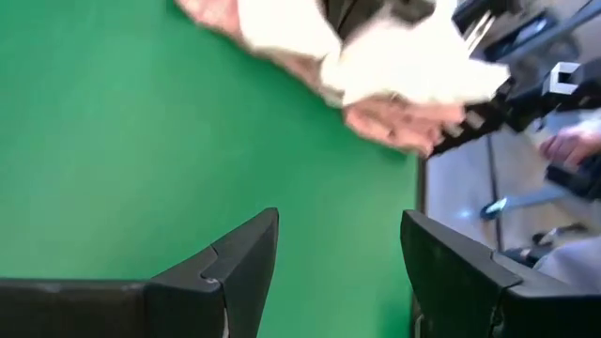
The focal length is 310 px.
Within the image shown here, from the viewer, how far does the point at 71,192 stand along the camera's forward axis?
207 mm

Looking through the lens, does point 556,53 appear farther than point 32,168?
Yes

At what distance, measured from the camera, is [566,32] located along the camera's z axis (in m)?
2.106

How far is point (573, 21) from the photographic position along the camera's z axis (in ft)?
6.780

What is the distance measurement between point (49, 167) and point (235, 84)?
0.168 meters

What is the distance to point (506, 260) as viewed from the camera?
0.221 feet

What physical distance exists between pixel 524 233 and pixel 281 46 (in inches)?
100.86

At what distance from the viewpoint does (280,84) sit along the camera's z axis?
1.106 feet

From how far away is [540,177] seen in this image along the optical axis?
2.677m

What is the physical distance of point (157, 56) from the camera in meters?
0.272

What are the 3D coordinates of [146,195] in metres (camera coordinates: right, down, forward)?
(-0.120, 0.018, 0.231)

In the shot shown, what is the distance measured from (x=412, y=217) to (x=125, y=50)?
27.5 cm

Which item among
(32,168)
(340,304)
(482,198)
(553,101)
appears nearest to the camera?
(32,168)

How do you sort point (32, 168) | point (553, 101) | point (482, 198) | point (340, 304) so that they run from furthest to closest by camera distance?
point (482, 198) > point (553, 101) > point (340, 304) > point (32, 168)

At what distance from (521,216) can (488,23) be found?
2.322 metres

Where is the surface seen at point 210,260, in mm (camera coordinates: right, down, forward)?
(-21, 20, 68)

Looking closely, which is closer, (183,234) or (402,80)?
(183,234)

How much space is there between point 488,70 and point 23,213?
0.404m

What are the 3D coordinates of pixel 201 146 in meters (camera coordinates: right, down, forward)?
(-0.089, -0.022, 0.266)

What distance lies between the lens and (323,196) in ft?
1.045

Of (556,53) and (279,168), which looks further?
(556,53)

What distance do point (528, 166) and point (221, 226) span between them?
313.5 cm

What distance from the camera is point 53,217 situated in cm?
19.8
